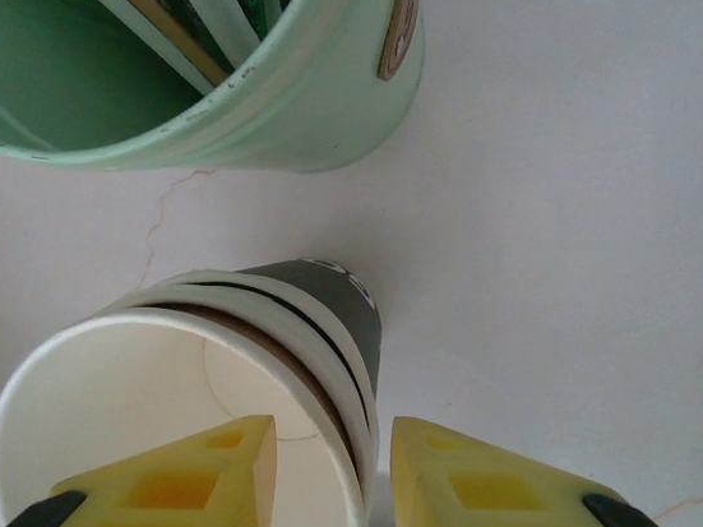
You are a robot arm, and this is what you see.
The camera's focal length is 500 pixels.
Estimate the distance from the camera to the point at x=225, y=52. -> 5.9 in
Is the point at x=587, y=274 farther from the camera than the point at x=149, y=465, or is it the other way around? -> the point at x=587, y=274
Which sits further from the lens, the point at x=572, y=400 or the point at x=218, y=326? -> the point at x=572, y=400
